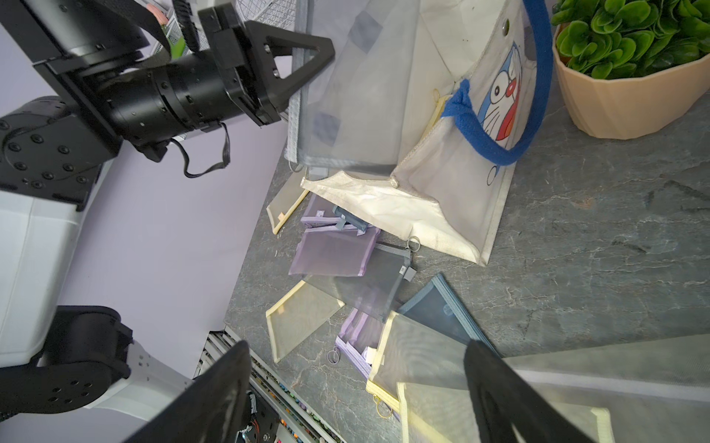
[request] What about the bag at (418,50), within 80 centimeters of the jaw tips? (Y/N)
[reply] Y
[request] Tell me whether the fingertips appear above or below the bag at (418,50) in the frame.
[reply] below
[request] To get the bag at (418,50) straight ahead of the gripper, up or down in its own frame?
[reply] up
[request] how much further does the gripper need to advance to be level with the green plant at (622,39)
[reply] 0.205 meters
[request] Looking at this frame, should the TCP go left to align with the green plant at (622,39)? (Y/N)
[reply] N
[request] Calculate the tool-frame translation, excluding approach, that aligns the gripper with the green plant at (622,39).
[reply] right by 0.237 meters; up by 0.120 meters
